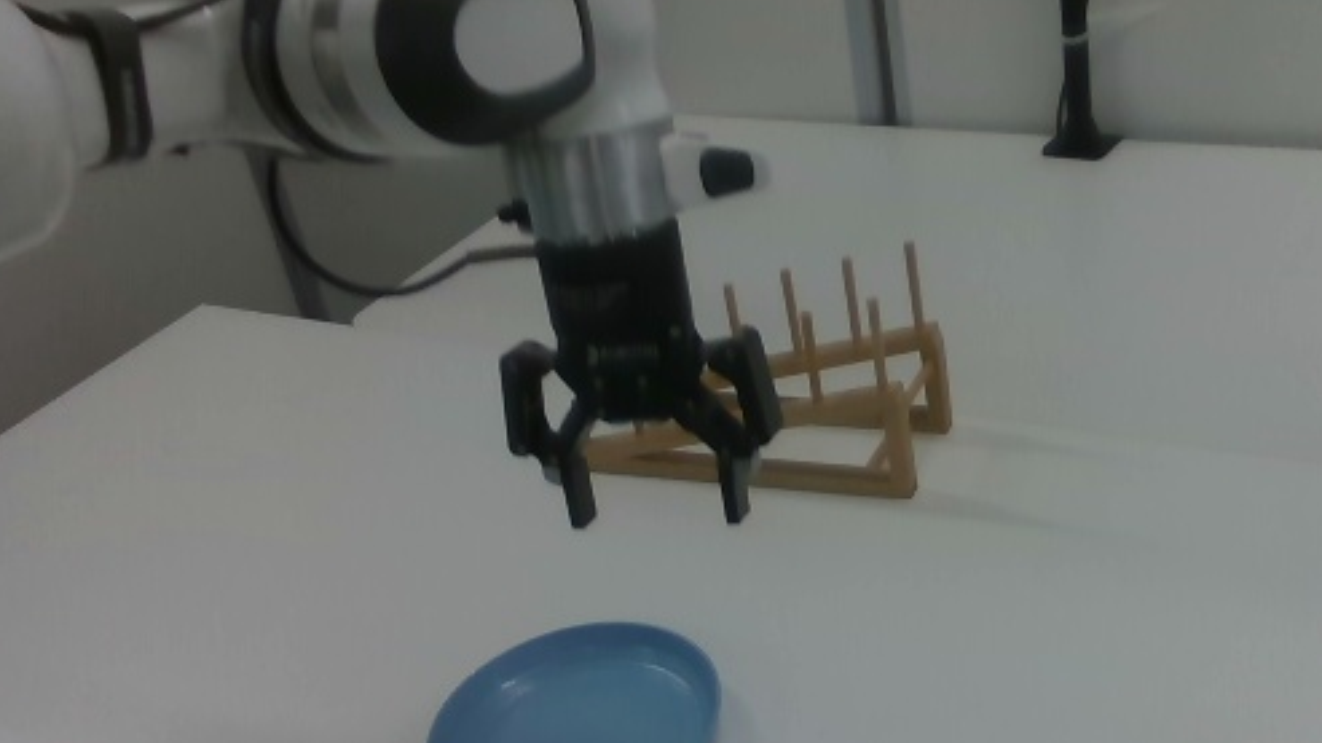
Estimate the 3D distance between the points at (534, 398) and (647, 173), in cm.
15.4
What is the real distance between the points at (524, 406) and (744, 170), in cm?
17.6
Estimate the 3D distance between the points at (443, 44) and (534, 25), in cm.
4.7
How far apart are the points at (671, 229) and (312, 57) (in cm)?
19.8
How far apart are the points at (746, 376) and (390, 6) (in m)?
0.254
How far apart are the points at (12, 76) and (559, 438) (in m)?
0.371
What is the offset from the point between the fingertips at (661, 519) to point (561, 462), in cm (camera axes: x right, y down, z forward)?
-5.3, -3.1, -1.1
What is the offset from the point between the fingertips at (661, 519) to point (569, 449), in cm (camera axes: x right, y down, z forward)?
-4.8, -3.8, -1.6
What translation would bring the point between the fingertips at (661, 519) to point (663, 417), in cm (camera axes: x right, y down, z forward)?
0.5, -5.5, -3.6
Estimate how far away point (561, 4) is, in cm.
73.4
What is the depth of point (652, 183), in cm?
80.5
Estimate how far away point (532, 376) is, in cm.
87.8
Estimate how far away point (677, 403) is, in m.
0.850
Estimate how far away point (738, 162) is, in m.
0.836
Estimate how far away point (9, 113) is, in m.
0.552
